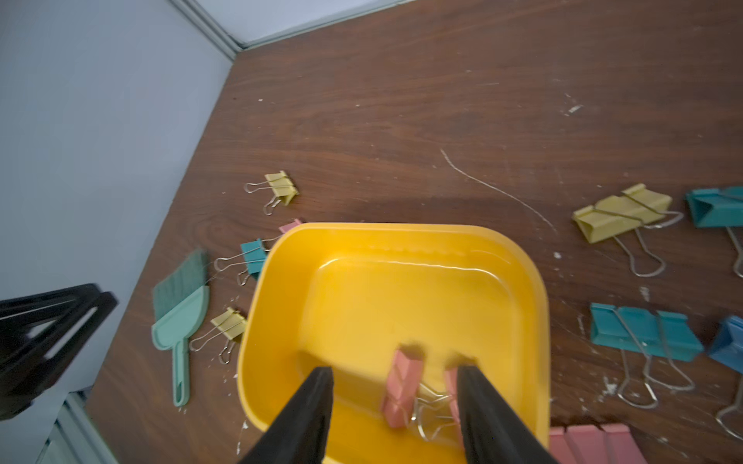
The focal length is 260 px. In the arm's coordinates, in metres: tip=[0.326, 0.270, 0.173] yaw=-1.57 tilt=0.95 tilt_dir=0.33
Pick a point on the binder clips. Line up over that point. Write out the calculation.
Binder clips: pixel (401, 386)
Where the gripper would land: (456, 369)
Gap right in the picture ≈ -0.043 m
Gap up in the picture ≈ -0.013 m
Picture right, in the arm's axes = (cos(yaw), sin(yaw)) = (cos(-1.57), sin(-1.57)) = (0.001, -1.000)
Picture up, in the arm's axes = (-sin(yaw), cos(yaw)) = (1.000, 0.001)
Move = gap right * picture right + gap up * picture up = -0.043 * (0.001, -1.000) + (-0.013) * (1.000, 0.001) = (-0.013, 0.043) m
Goal = tip + move = (0.326, 0.270) + (-0.013, 0.043) = (0.313, 0.313) m
Length of the move = sqrt((-0.013)^2 + 0.043^2) = 0.045 m
Lined up to begin with (within 0.02 m)? 0.045 >= 0.02, so no
